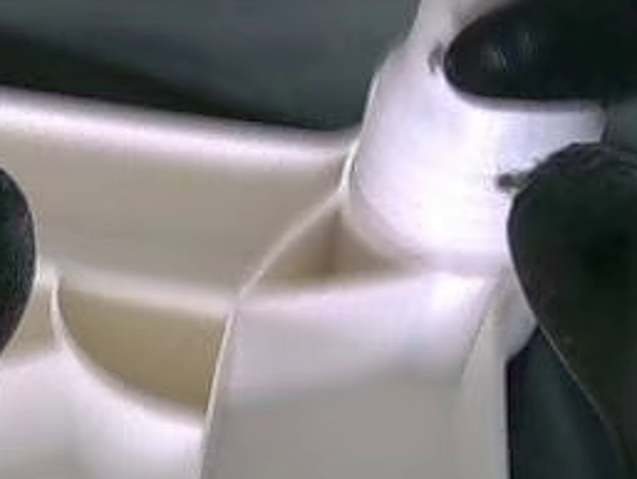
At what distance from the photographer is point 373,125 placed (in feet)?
0.742

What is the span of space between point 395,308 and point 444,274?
1.4cm

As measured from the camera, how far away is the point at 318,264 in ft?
0.790

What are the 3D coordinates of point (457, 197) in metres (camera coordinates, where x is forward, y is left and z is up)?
(0.217, -0.029, 0.009)

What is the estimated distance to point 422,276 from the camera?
0.228 metres

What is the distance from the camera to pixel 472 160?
0.692 ft

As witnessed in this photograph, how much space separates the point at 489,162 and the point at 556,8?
4.2 cm

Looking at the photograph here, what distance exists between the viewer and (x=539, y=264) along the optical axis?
99 millimetres

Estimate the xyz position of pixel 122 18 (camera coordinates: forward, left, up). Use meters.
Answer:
(0.337, 0.067, 0.076)

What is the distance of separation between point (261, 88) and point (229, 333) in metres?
0.121

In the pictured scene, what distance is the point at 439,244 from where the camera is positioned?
22.5 cm

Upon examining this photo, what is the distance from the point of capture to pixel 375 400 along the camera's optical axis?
231 mm

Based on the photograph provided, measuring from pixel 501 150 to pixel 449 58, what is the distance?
29 millimetres

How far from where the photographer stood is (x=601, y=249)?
8.8 centimetres

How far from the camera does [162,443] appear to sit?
197mm

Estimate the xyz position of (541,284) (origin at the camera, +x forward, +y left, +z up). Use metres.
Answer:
(0.099, -0.021, -0.004)

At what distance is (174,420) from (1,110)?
93 mm
